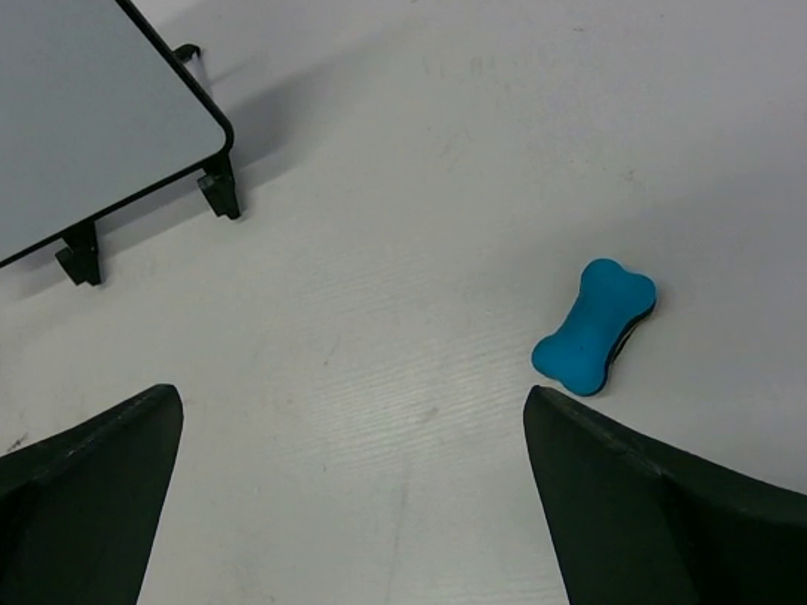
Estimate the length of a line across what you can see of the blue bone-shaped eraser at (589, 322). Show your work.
Physical span: about 3.3 cm
Edges: (570, 310), (623, 343)
Apparent span = sqrt((623 - 570)^2 + (343 - 310)^2) = 62 px
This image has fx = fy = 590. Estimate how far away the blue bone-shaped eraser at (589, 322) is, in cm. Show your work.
Distance = focal length * physical span / apparent span = 590 * 3.3 / 62 = 31.4 cm
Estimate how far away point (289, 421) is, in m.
0.395
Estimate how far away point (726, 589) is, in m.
0.067
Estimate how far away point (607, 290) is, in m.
0.303
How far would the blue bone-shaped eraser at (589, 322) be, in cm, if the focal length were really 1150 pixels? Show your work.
Distance = focal length * physical span / apparent span = 1150 * 3.3 / 62 = 61.2 cm
